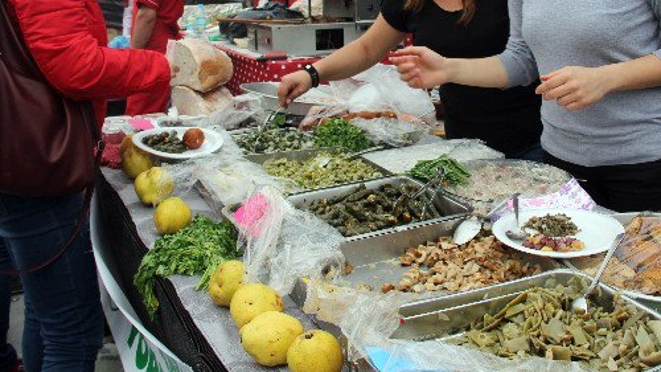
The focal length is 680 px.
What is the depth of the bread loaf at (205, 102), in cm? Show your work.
Endpoints: (170, 100), (231, 101)
Real span ≈ 37.4 cm
Span in pixels = √((231 - 170)² + (101 - 100)²) = 61 px
Depth = focal length × real span / span in pixels = 680 × 37.4 / 61 = 416.9 cm
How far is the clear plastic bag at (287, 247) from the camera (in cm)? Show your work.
Endpoints: (242, 201), (342, 269)
Real span ≈ 30.4 cm
Span in pixels = √((342 - 242)² + (269 - 201)²) = 121 px
Depth = focal length × real span / span in pixels = 680 × 30.4 / 121 = 170.8 cm
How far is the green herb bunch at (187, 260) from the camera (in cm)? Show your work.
Endpoints: (136, 289), (236, 232)
Real span ≈ 32.0 cm
Span in pixels = √((236 - 136)² + (289 - 232)²) = 115 px
Depth = focal length × real span / span in pixels = 680 × 32.0 / 115 = 189.2 cm
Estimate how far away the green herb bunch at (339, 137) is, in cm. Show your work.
Endpoints: (312, 134), (373, 143)
Real span ≈ 26.1 cm
Span in pixels = √((373 - 312)² + (143 - 134)²) = 62 px
Depth = focal length × real span / span in pixels = 680 × 26.1 / 62 = 286.3 cm
